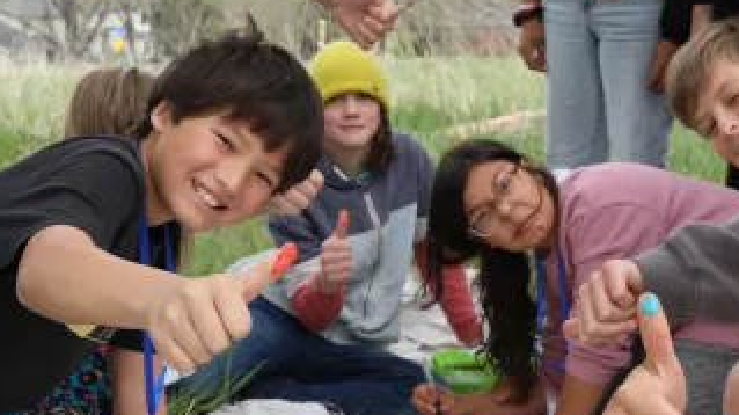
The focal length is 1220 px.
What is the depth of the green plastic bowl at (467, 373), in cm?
344.9
